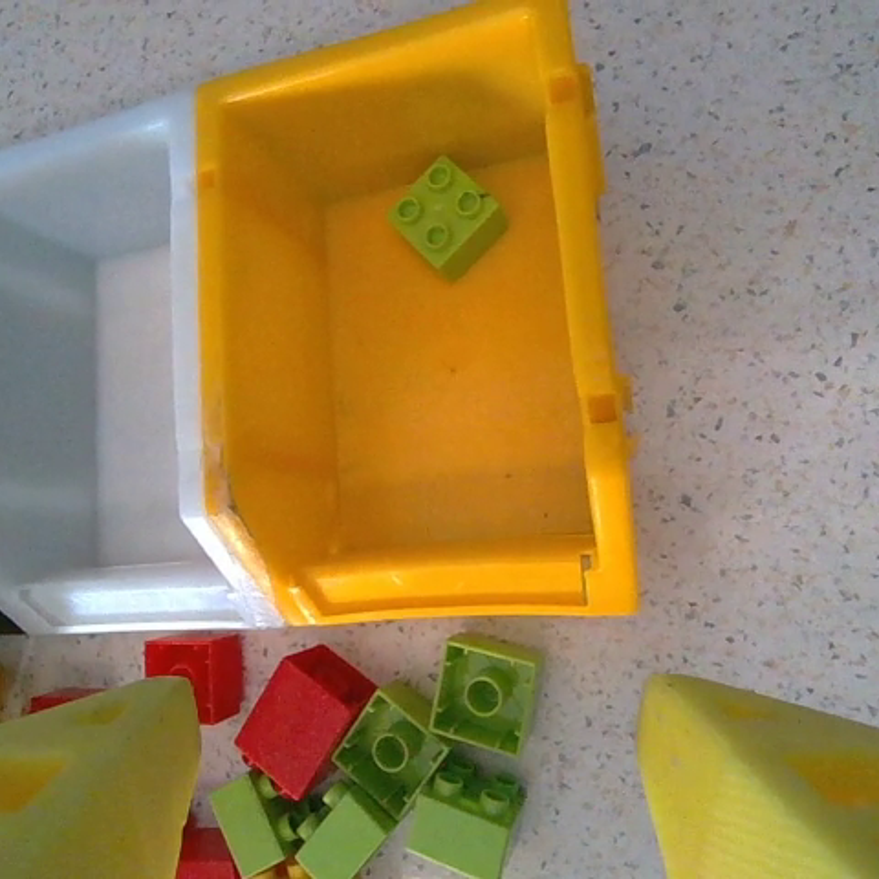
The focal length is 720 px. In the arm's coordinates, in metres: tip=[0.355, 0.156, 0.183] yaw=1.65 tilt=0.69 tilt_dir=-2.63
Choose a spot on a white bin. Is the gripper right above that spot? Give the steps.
White bin: pixel (46, 596)
Spot straight below the gripper: (560, 621)
Error right in the picture ≈ -0.194 m
Error up in the picture ≈ 0.006 m
Picture right, in the arm's axes = (cos(yaw), sin(yaw)) = (cos(1.65), sin(1.65)) = (-0.079, 0.997)
Picture up, in the arm's axes = (-sin(yaw), cos(yaw)) = (-0.997, -0.079)
Move = error right * picture right + error up * picture up = -0.194 * (-0.079, 0.997) + 0.006 * (-0.997, -0.079) = (0.009, -0.194) m
New position = tip + move = (0.355, 0.156) + (0.009, -0.194) = (0.364, -0.038) m
Length of the move = sqrt(0.009^2 + (-0.194)^2) = 0.194 m
Lined up (within 0.02 m)? 0.194 >= 0.02, so no
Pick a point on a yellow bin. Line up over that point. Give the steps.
Yellow bin: pixel (608, 403)
Spot straight below the gripper: (560, 621)
Error right in the picture ≈ 0.021 m
Error up in the picture ≈ 0.058 m
Picture right, in the arm's axes = (cos(yaw), sin(yaw)) = (cos(1.65), sin(1.65)) = (-0.079, 0.997)
Picture up, in the arm's axes = (-sin(yaw), cos(yaw)) = (-0.997, -0.079)
Move = error right * picture right + error up * picture up = 0.021 * (-0.079, 0.997) + 0.058 * (-0.997, -0.079) = (-0.059, 0.016) m
New position = tip + move = (0.355, 0.156) + (-0.059, 0.016) = (0.296, 0.172) m
Length of the move = sqrt((-0.059)^2 + 0.016^2) = 0.061 m
Lined up already (within 0.02 m)? 0.061 >= 0.02, so no
